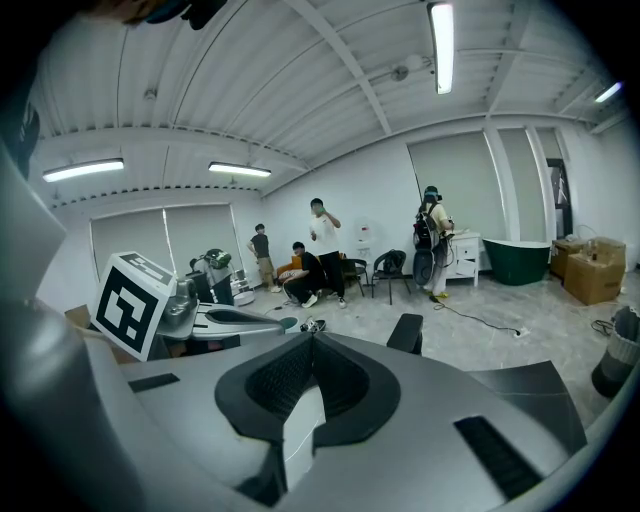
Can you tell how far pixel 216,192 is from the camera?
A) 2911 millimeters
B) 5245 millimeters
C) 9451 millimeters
A
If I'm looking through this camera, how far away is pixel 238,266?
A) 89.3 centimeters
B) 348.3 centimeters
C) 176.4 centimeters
B
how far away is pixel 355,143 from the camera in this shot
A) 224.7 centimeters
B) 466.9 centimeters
A
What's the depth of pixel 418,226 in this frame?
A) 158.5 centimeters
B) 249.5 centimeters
A
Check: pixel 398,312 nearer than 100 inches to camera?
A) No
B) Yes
B
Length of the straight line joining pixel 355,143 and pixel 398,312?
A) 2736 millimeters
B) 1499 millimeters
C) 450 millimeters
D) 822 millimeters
A
